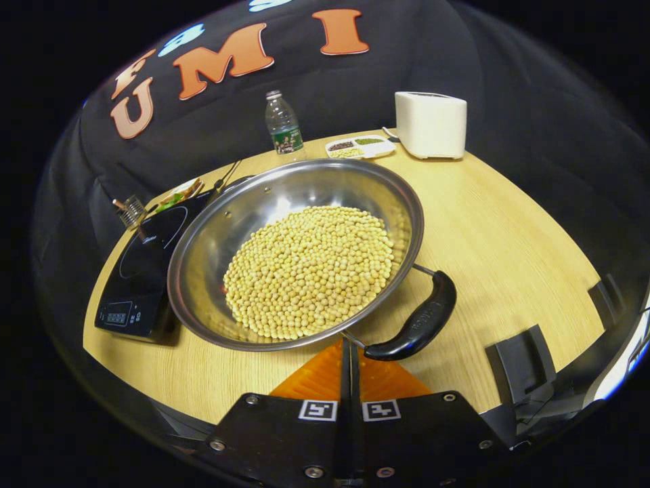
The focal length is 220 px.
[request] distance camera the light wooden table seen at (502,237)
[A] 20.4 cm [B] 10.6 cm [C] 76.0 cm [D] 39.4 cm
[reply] A
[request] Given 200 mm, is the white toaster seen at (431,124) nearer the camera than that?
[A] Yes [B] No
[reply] B
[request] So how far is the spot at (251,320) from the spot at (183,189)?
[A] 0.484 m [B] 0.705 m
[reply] A
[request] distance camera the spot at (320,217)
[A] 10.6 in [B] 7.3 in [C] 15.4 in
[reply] A
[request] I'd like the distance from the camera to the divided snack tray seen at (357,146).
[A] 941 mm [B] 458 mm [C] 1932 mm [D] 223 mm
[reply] B
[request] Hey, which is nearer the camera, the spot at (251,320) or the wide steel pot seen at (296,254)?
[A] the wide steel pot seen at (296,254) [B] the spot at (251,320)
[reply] B
